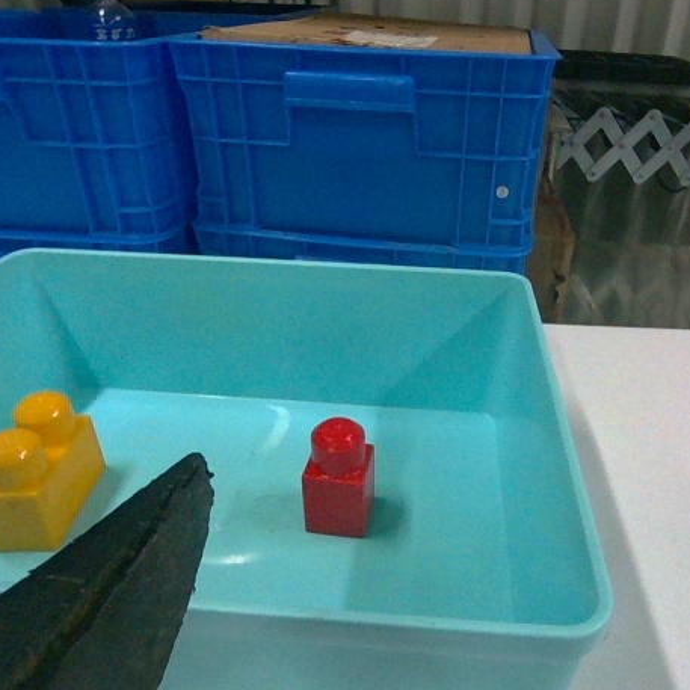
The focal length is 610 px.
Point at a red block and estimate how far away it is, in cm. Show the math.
Pixel: (338, 477)
Opposite edges: (338, 417), (338, 535)
Apparent span = 535 - 417 = 118 px
Real span ≈ 6.0 cm
Distance = focal length * real span / apparent span = 610 * 6.0 / 118 = 31.0 cm
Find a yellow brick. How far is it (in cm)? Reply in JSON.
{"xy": [36, 470], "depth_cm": 27.5}
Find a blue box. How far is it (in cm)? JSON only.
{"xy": [565, 464], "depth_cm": 21.8}
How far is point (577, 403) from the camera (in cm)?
41.2
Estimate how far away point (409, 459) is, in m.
0.359
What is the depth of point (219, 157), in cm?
52.6
